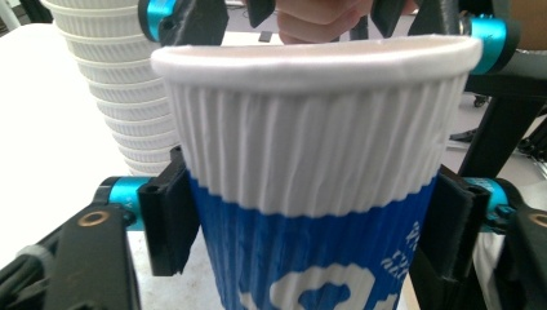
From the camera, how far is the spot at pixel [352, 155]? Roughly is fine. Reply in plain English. The spot at pixel [352, 155] is at a depth of 5 centimetres.
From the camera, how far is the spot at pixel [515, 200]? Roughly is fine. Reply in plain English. The spot at pixel [515, 200] is at a depth of 8 centimetres.
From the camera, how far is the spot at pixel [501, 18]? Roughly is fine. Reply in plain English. The spot at pixel [501, 18] is at a depth of 8 centimetres.
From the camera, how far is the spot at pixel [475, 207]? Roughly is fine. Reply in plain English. The spot at pixel [475, 207] is at a depth of 7 centimetres.
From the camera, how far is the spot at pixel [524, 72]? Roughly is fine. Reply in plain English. The spot at pixel [524, 72] is at a depth of 30 centimetres.
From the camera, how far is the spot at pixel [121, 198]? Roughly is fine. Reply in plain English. The spot at pixel [121, 198] is at a depth of 8 centimetres.
